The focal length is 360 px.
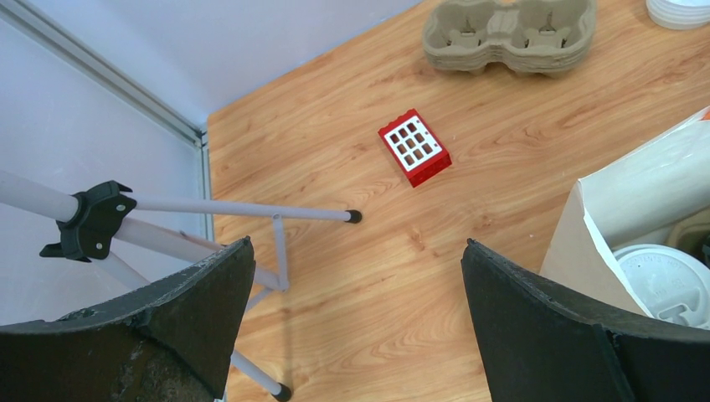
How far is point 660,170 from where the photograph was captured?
0.703ft

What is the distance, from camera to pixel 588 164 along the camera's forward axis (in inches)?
17.28

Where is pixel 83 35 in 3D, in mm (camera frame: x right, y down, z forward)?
(-436, -264, 560)

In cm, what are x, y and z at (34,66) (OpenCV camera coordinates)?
(-45.9, -19.3, 50.3)

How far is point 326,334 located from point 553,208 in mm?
327

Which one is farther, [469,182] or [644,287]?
[469,182]

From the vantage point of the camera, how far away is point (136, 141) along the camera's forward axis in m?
0.63

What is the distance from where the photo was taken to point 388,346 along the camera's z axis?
17.51 inches

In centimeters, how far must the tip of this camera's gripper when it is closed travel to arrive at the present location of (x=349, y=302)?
35.4

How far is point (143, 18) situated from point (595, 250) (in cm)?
67.6

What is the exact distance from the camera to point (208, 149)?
2.331ft

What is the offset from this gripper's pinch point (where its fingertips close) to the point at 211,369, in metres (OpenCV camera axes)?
(-0.043, 0.031, -0.044)

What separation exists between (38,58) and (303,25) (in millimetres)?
396

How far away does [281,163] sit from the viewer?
0.62 m

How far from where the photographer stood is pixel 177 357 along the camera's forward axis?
0.09 metres

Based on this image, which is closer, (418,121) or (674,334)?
(674,334)

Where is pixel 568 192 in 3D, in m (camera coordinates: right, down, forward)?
(0.250, -0.015, 0.436)

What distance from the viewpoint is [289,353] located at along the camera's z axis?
0.49 metres

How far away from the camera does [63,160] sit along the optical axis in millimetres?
490

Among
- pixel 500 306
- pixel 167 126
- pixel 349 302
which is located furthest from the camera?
pixel 167 126

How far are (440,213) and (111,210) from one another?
0.36 meters

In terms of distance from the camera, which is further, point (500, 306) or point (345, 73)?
point (345, 73)

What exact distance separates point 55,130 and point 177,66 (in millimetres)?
225

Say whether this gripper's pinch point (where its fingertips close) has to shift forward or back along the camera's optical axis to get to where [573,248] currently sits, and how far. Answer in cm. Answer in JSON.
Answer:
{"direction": "forward", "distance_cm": 5.5}

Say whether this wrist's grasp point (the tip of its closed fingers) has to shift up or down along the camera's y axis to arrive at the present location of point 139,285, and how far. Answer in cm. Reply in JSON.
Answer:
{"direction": "down", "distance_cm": 4.9}

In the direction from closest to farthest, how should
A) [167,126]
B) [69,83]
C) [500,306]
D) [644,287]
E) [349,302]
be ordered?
[500,306] < [644,287] < [349,302] < [69,83] < [167,126]

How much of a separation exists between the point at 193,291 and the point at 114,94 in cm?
68.4
